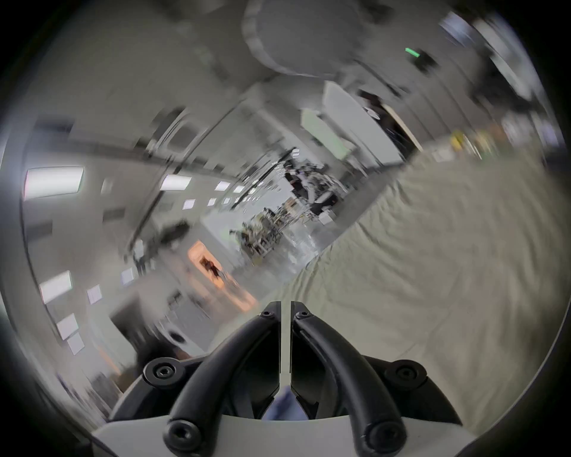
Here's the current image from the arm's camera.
Q: how about pixel 213,272, is it farther than 3.5 meters from the camera
Write 1 for yes and 0 for no.
A: 1
Q: how about pixel 199,315, is it farther than 4.2 meters from the camera
Write 1 for yes and 0 for no.
A: 0
Q: how about pixel 366,159, is it farther than 8 meters from the camera
Write 1 for yes and 0 for no.
A: 0
Q: how about pixel 315,259, is it farther than 0.47 meters from the camera
Write 1 for yes and 0 for no.
A: 1
